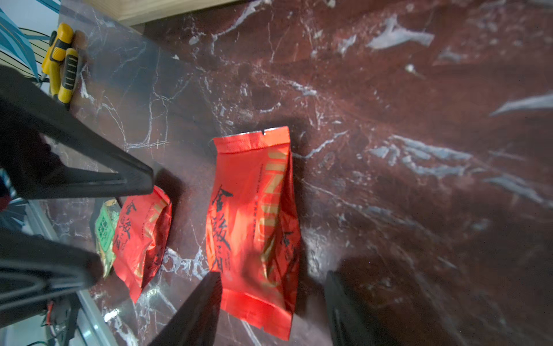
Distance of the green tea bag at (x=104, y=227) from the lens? 23.5 centimeters
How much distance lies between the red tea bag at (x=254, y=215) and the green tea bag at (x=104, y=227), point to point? 24.1 centimeters
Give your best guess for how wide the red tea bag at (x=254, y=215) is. 5.8 centimeters
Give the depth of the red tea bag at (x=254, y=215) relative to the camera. 10.0 centimeters
